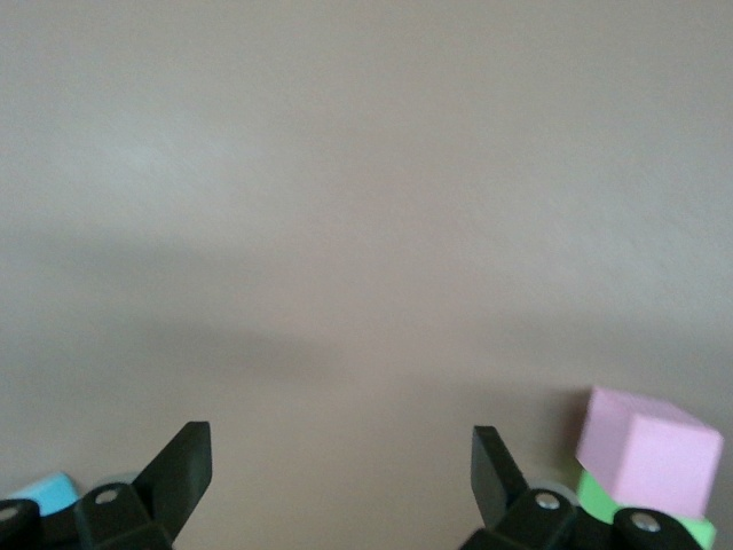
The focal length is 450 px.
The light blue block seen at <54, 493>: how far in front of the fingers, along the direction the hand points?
About 19 cm.
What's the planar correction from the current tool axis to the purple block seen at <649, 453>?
The in-plane displacement from the gripper axis to the purple block seen at <649, 453> amounts to 19 cm to the right and 6 cm down.
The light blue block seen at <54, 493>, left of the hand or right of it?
left
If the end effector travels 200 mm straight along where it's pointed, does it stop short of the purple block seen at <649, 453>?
Nope
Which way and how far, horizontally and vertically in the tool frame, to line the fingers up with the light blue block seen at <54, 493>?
Move the gripper 25 cm to the left and 13 cm down.
